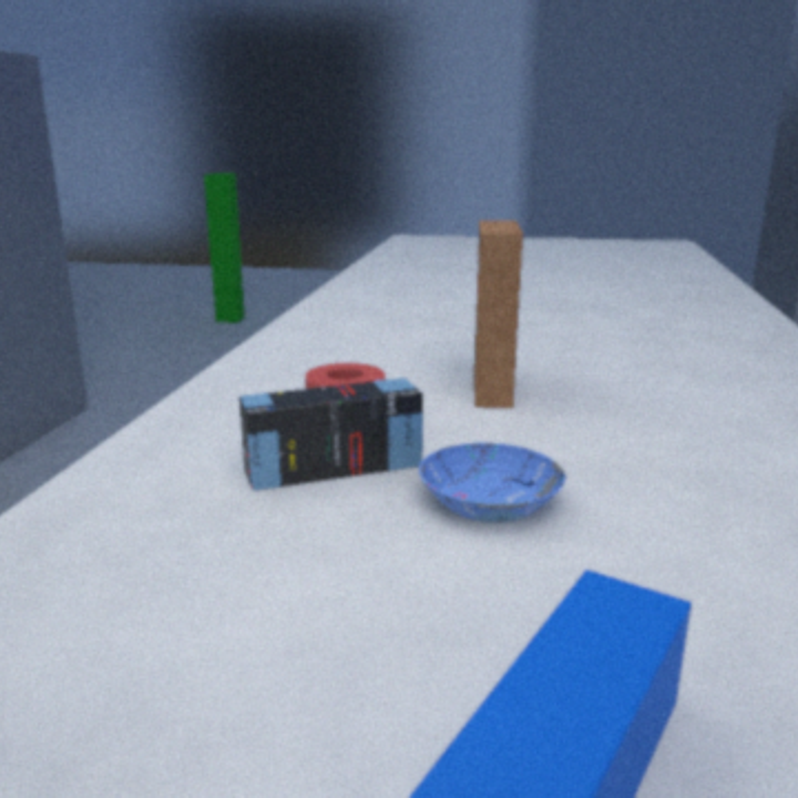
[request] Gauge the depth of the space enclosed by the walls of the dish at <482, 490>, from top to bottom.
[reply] Approximately 0.016 metres.
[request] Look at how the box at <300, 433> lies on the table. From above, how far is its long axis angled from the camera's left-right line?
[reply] Approximately 19 degrees.
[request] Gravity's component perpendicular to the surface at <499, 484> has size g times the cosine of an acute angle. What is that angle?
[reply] Approximately 2 degrees.
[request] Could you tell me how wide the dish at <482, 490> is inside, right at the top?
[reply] Approximately 0.087 metres.
